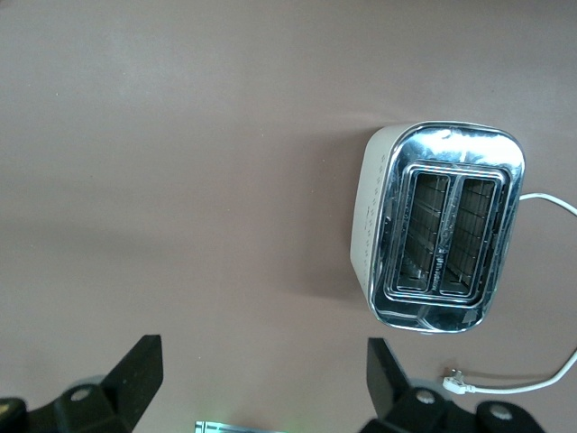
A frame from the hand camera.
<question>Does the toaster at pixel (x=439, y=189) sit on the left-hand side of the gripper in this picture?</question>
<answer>No</answer>
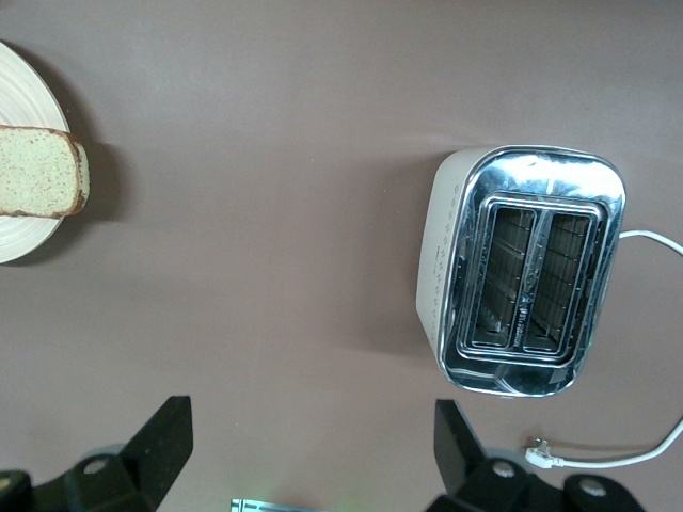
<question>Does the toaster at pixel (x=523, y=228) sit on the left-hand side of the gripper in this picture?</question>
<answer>No</answer>
